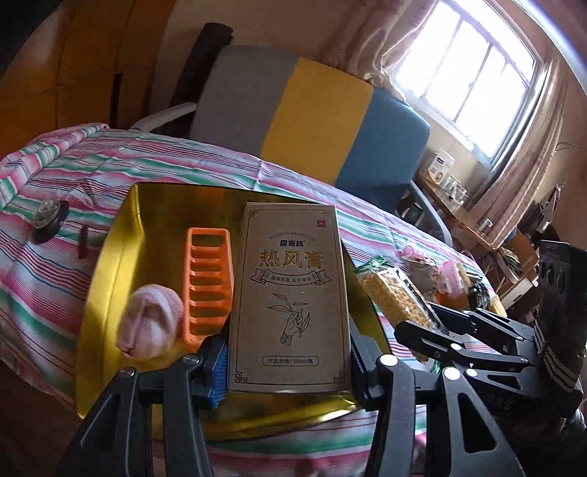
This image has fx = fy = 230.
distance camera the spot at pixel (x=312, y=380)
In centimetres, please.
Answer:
8.3 cm
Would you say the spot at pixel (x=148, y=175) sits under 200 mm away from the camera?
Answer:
nope
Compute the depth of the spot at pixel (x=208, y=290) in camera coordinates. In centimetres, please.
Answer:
20.0 cm
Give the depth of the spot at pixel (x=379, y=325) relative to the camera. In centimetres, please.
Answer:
20.7 cm
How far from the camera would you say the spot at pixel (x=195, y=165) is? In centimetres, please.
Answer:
37.9 cm
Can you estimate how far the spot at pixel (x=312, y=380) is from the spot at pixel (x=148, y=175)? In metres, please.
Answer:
0.400 m
